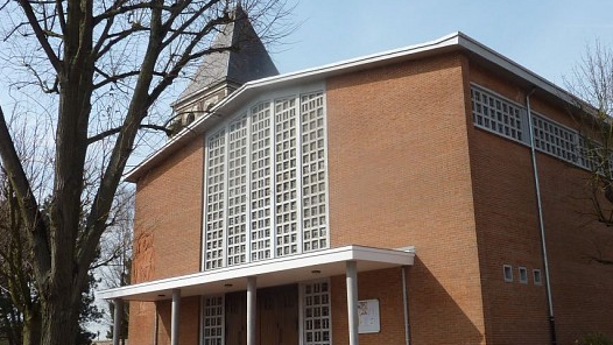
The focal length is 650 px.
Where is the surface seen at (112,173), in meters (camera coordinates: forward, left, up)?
(10.92, 3.20, -0.01)

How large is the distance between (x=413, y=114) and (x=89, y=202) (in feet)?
31.2

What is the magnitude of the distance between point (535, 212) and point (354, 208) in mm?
5203

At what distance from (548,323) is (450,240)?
150 inches

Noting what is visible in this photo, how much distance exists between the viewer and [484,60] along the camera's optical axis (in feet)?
58.7

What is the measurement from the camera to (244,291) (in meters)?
21.6

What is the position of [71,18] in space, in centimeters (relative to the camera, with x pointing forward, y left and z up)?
(1058, 374, 247)

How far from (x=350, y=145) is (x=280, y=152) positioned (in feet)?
9.56

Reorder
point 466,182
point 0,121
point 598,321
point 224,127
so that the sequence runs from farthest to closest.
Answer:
point 224,127 → point 598,321 → point 466,182 → point 0,121

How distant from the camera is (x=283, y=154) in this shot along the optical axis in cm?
2107

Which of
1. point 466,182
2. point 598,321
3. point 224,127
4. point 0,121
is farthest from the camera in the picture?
point 224,127

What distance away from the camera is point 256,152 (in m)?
22.1

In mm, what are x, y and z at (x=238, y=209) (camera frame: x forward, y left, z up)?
(22223, 2311, -1250)

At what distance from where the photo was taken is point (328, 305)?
18832 millimetres

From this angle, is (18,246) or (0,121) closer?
(0,121)

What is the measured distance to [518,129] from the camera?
62.1ft

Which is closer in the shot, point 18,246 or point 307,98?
point 18,246

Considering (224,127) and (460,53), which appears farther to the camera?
(224,127)

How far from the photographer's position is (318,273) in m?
18.1

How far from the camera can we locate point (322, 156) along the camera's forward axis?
19.9 m

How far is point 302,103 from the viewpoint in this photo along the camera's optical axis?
68.8 feet

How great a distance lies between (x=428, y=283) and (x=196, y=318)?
9.86 metres

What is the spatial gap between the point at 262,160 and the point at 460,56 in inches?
299
